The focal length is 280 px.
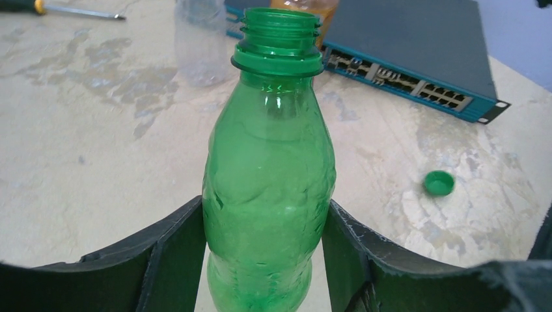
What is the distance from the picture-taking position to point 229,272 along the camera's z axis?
0.122 metres

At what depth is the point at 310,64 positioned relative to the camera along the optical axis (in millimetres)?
94

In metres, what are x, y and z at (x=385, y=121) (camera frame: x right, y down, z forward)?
(0.139, -0.048, 0.371)

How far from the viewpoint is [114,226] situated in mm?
243

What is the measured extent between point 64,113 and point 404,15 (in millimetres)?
492

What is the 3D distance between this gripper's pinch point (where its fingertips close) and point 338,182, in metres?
0.174

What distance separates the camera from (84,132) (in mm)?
289

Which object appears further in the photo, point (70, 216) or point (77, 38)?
point (77, 38)

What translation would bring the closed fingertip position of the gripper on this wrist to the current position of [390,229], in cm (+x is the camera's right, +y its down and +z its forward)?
(12.1, 5.0, 13.8)

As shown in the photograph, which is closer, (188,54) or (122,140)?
(122,140)

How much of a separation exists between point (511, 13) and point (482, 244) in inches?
18.13

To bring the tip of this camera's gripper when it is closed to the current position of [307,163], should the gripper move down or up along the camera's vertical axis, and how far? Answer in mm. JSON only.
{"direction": "up", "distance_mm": 22}

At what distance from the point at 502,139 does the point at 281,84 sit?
43.2 cm

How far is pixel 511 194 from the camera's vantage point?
33.8cm

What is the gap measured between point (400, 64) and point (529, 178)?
0.725 feet

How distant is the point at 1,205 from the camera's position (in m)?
0.237

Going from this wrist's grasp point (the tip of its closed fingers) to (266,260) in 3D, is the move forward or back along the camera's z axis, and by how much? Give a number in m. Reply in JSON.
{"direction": "back", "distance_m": 0.035}

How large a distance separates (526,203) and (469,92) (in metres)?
0.153

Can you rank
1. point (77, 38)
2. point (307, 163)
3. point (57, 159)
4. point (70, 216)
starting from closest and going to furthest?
point (307, 163) → point (70, 216) → point (57, 159) → point (77, 38)

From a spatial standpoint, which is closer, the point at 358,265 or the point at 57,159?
the point at 358,265

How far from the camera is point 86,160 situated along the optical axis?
0.892 ft

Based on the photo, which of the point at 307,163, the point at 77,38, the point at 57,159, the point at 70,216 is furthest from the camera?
the point at 77,38

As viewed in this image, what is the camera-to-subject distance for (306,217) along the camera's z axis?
0.107 meters

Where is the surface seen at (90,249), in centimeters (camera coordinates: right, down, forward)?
(-15.6, 7.7, 23.0)

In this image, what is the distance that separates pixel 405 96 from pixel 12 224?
46.0 cm

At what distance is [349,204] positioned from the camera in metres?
0.295

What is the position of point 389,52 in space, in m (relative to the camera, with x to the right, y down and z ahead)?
(0.151, -0.143, 0.384)
